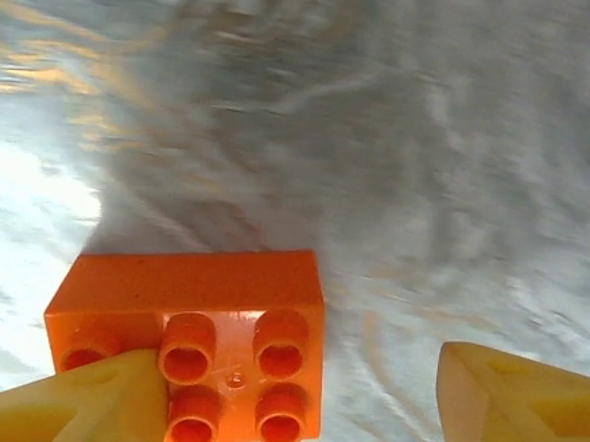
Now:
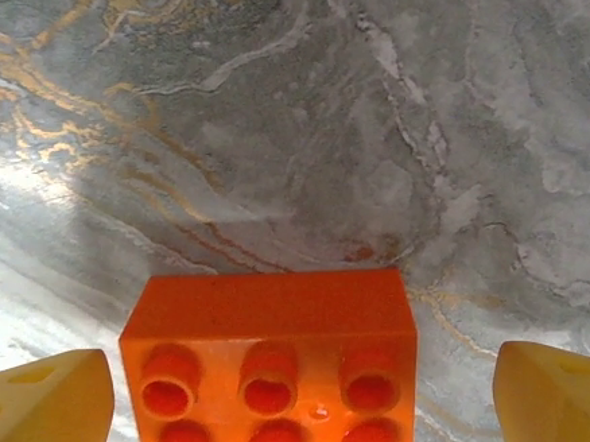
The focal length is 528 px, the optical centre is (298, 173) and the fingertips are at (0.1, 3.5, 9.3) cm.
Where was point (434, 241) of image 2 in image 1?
[444, 267]
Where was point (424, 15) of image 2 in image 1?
[476, 78]
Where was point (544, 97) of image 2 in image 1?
[555, 159]
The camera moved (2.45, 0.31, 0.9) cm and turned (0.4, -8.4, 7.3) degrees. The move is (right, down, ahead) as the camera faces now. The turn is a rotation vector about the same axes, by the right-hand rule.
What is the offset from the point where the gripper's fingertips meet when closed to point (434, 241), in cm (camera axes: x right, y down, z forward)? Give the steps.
Match in image 1: (444, 267)
Lens distortion: small
Corrected for the turn = (444, 267) rotated by (-0.4, 8.4, -7.3) degrees = (543, 251)
Shift in x = 543 - 434 = 109 px
Pixels from centre = 543 - 298 = 245 px
Depth = (focal length × move right - pixels from centre × move ahead) / shift = (528 × 2.45 - 245 × 0.9) / 109 = (1293.6 - 220.5) / 109 = 1073.1 / 109 = 9.8 cm
Right of the camera = (x - centre x) × depth / focal length = (434 - 298) × 9.8 / 528 = 2.5 cm
Down from the camera = (y - centre y) × depth / focal length = (241 - 173) × 9.8 / 528 = 1.3 cm
Offset = (right, down, depth) - fingertips = (2.5, 1.3, 9.8) - (0.1, 3.5, 9.3) = (2.4, -2.2, 0.5) cm
Would closing now pinch that exact spot? maybe
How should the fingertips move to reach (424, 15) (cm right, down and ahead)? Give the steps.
Match in image 1: (476, 78)
Lens distortion: small
Corrected for the turn = (476, 78) rotated by (-0.4, 8.4, -7.3) degrees = (552, 48)
Shift in x = 552 - 424 = 128 px
Pixels from centre = 552 - 298 = 254 px
Depth = (focal length × move right - pixels from centre × move ahead) / shift = (528 × 2.45 - 254 × 0.9) / 128 = (1293.6 - 228.6) / 128 = 1065 / 128 = 8.3 cm
Right of the camera = (x - centre x) × depth / focal length = (424 - 298) × 8.3 / 528 = 2.0 cm
Down from the camera = (y - centre y) × depth / focal length = (15 - 173) × 8.3 / 528 = -2.5 cm
Offset = (right, down, depth) - fingertips = (2.0, -2.5, 8.3) - (0.1, 3.5, 9.3) = (1.9, -6.0, -1.0) cm
Would closing now pinch that exact spot? no
